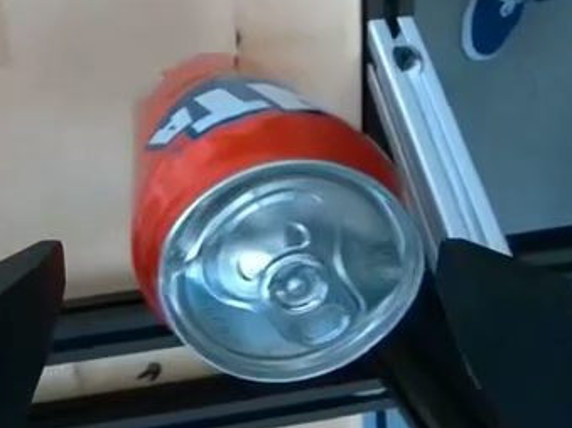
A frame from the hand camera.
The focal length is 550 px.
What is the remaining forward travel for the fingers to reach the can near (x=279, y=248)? 0.006 m
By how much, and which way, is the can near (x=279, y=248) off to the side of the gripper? 0.005 m to the right
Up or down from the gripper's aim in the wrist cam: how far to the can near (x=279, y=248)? 0.001 m up
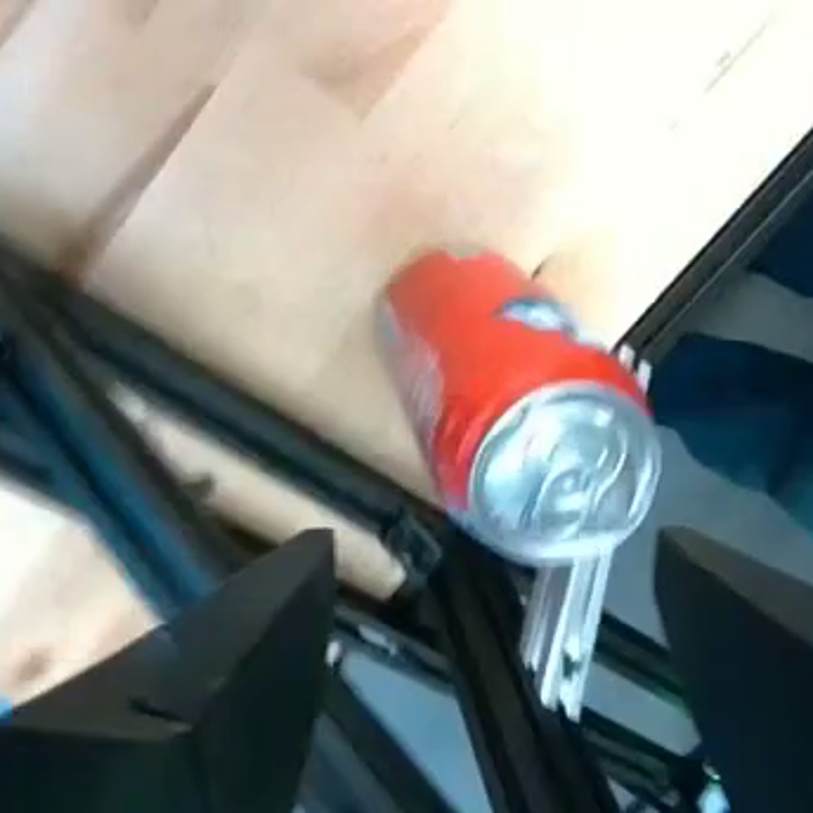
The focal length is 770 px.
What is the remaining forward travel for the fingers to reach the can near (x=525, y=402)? 0.089 m
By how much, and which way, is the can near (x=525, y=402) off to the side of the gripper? 0.013 m to the right
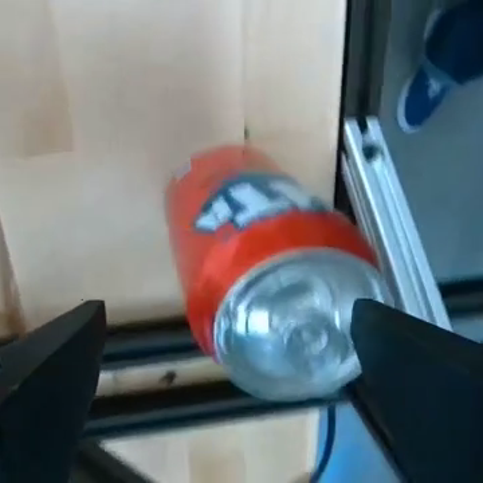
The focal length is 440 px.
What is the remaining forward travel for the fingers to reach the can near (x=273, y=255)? 0.023 m
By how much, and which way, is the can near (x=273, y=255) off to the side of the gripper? 0.013 m to the right
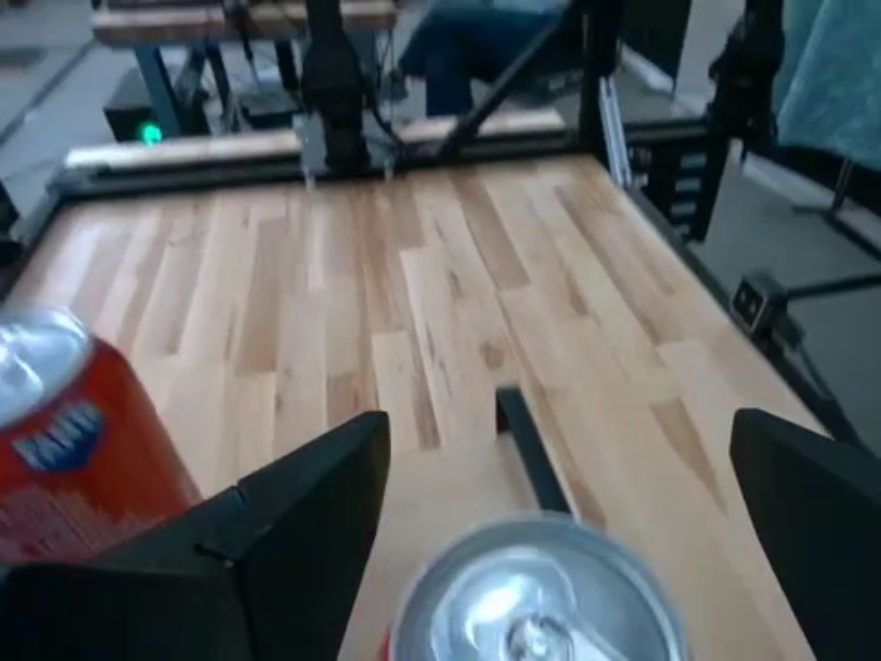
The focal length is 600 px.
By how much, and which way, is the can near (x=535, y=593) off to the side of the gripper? 0.006 m to the left
